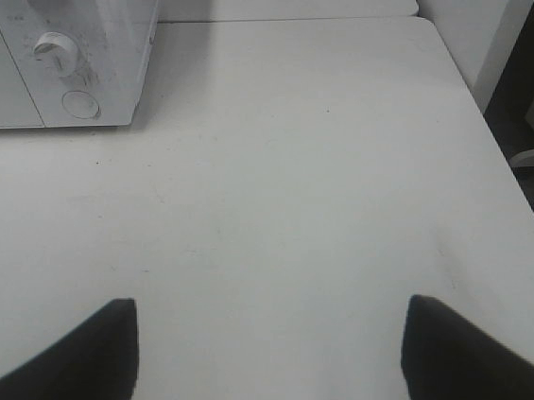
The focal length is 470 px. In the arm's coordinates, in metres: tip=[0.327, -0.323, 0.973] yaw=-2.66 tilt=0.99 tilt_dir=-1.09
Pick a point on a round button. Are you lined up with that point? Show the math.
Round button: pixel (79, 104)
Going straight down, the gripper lands: below the image
Error right in the image ~ -0.188 m
Error up in the image ~ 0.332 m
Image right, in the arm's axes = (cos(yaw), sin(yaw)) = (cos(-2.66), sin(-2.66)) = (-0.886, -0.463)
Image up, in the arm's axes = (-sin(yaw), cos(yaw)) = (0.463, -0.886)
Move = error right * image right + error up * image up = -0.188 * (-0.886, -0.463) + 0.332 * (0.463, -0.886) = (0.320, -0.207) m
Target = tip + move = (0.327, -0.323) + (0.320, -0.207) = (0.647, -0.530) m
Length of the move = sqrt(0.320**2 + (-0.207)**2) = 0.381 m
Lined up (within 0.02 m)? 0.381 >= 0.02, so no
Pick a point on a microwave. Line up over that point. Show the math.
Microwave: pixel (53, 63)
Going straight down, the gripper lands: below the image
Error right in the image ~ -0.190 m
Error up in the image ~ 0.318 m
Image right, in the arm's axes = (cos(yaw), sin(yaw)) = (cos(-2.66), sin(-2.66)) = (-0.886, -0.463)
Image up, in the arm's axes = (-sin(yaw), cos(yaw)) = (0.463, -0.886)
Move = error right * image right + error up * image up = -0.190 * (-0.886, -0.463) + 0.318 * (0.463, -0.886) = (0.316, -0.194) m
Target = tip + move = (0.327, -0.323) + (0.316, -0.194) = (0.643, -0.517) m
Length of the move = sqrt(0.316**2 + (-0.194)**2) = 0.371 m
Lined up before the move (within 0.02 m)? 0.371 >= 0.02, so no
